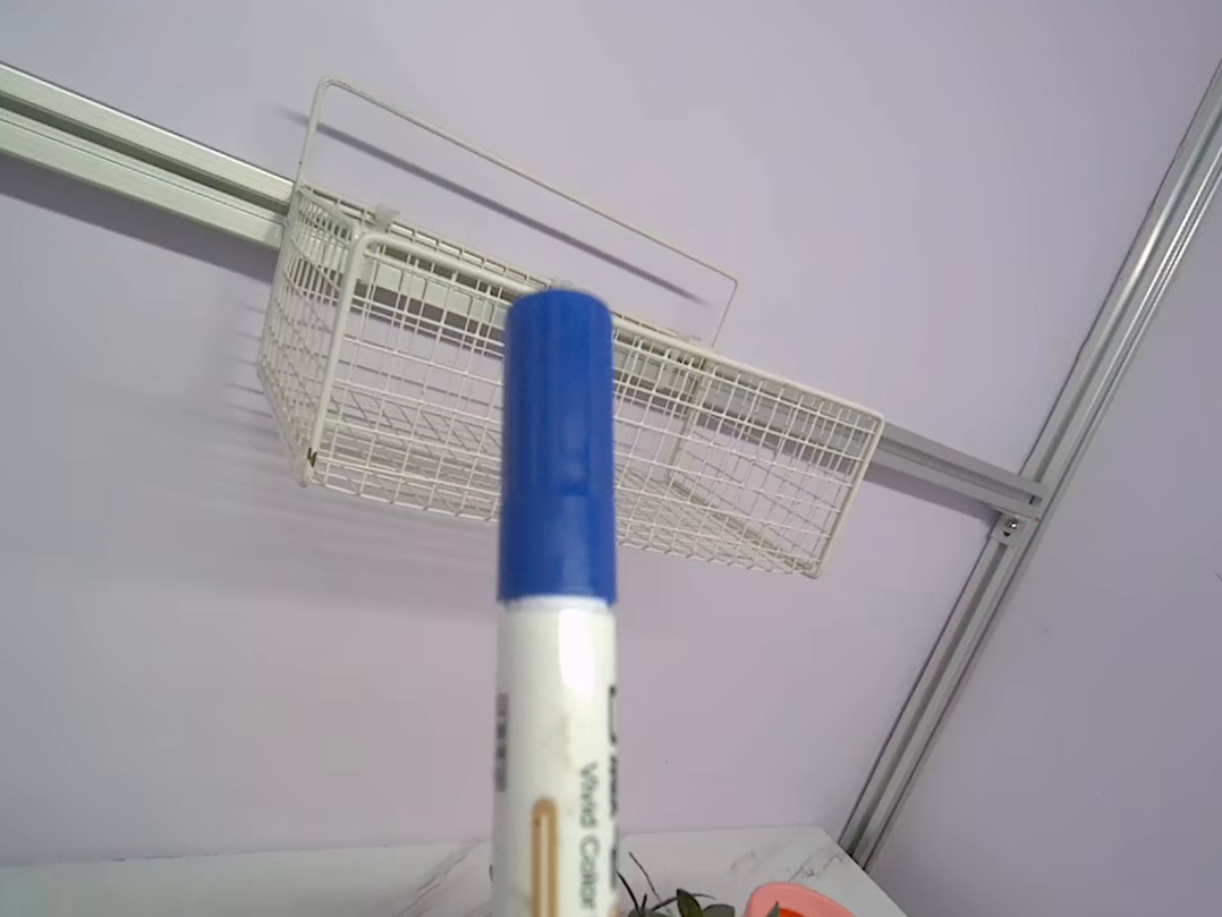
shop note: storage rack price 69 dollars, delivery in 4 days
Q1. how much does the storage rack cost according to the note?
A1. the storage rack costs 69 dollars.

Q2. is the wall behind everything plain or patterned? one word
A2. plain

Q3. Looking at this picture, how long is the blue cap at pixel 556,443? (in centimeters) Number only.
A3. 3.0

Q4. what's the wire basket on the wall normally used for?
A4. it's normally used for storing and organizing small items.

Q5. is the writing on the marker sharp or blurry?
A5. blurry

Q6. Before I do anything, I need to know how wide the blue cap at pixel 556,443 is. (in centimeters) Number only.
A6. 1.1

